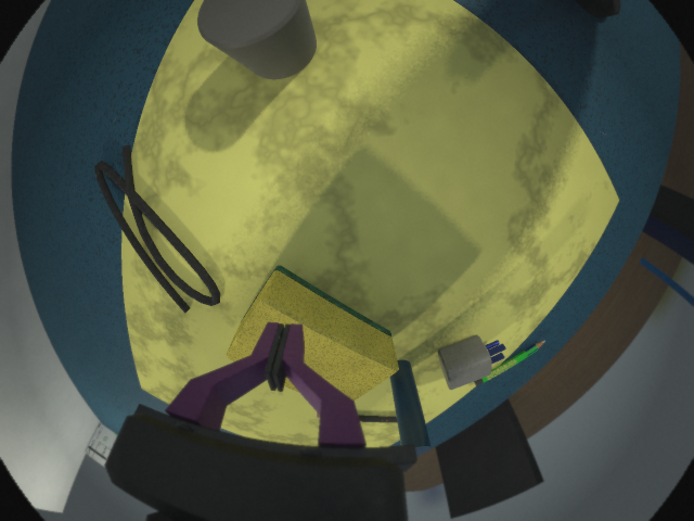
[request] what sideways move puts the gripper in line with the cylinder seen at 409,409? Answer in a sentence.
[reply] The sideways correction needed to align the end effector with the cylinder seen at 409,409 is 0.071 meters to the right.
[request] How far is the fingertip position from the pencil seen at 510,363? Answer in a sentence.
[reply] The gap from the gripper tips to the pencil seen at 510,363 is around 0.235 meters.
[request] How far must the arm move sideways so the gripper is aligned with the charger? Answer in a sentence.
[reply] Taken left-right from the claw, the charger is located 0.119 meters to the right.
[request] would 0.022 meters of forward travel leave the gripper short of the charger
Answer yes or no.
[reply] Yes
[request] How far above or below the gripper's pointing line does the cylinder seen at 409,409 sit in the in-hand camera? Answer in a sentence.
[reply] The vertical component of the cylinder seen at 409,409's offset from the gripper axis, in the wrist image, is 0.093 meters down.
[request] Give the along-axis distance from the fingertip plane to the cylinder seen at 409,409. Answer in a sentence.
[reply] To be level with the cylinder seen at 409,409, the gripper must still advance 0.010 meters.
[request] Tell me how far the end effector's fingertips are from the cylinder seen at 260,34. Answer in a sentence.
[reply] Distance from the claw tips to the cylinder seen at 260,34 is estimated at 0.115 meters.
